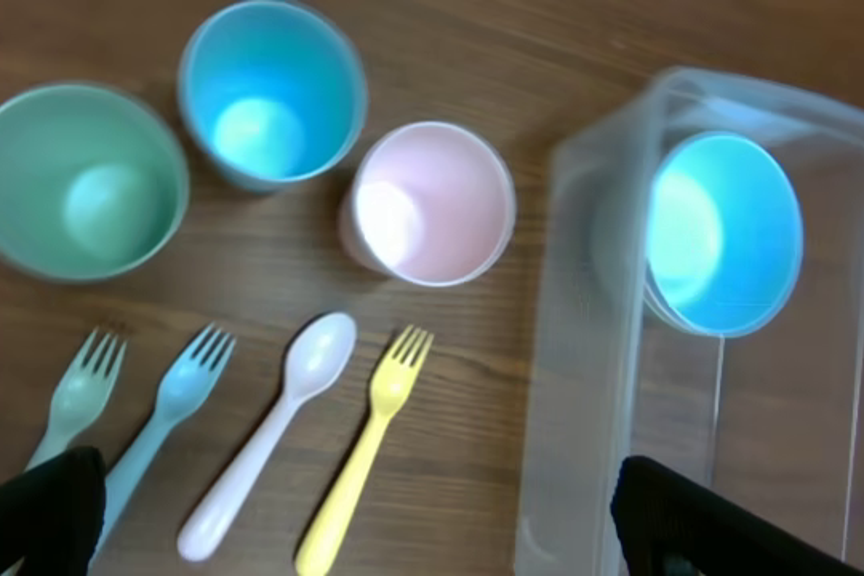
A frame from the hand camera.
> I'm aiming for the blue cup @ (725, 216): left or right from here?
Right!
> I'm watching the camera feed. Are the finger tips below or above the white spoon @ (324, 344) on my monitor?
The finger tips appear below the white spoon @ (324, 344) in the 2D image.
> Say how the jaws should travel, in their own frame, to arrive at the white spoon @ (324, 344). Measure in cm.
The hand-frame displacement from the fingertips to the white spoon @ (324, 344) is 2.3 centimeters to the left, 8.8 centimeters down and 18.5 centimeters forward.
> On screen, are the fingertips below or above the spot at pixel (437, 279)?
In the shot, the fingertips are below the spot at pixel (437, 279).
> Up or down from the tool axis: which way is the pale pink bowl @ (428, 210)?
To aim directly at the pale pink bowl @ (428, 210), the end effector must shift, in its own frame, down.
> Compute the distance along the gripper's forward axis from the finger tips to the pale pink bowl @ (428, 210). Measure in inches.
About 9.0 inches, forward only.
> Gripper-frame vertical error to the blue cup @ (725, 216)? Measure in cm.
The TCP, moving up or down in the end effector's frame to center on the blue cup @ (725, 216), needs to go 3.9 centimeters down.
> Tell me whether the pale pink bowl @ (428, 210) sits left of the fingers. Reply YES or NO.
NO
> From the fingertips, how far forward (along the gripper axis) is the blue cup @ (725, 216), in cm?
Still 27.3 centimeters.
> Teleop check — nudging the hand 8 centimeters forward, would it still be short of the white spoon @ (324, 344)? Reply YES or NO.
YES
